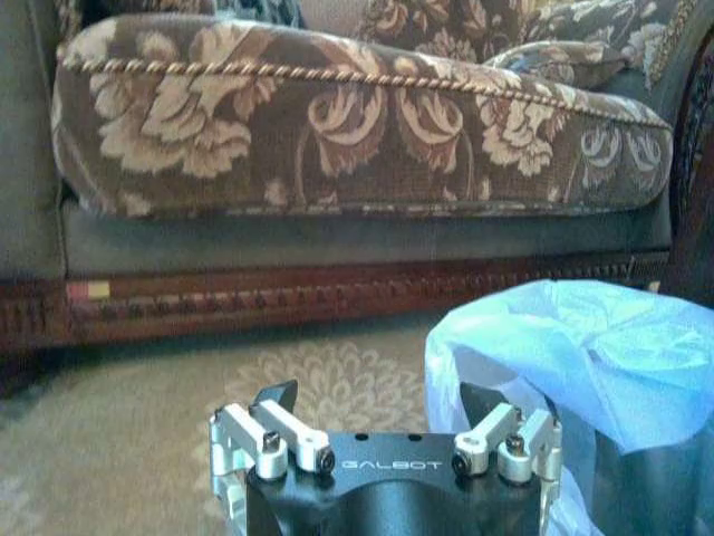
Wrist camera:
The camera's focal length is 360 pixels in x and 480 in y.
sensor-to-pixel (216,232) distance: 619 mm.
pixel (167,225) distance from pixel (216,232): 75 mm.
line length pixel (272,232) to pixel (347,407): 271 mm.
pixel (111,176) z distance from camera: 484 mm.
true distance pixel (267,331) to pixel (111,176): 384 mm.
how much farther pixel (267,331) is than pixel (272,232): 138 mm.
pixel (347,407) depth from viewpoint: 654 mm.
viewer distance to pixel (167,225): 590 mm.
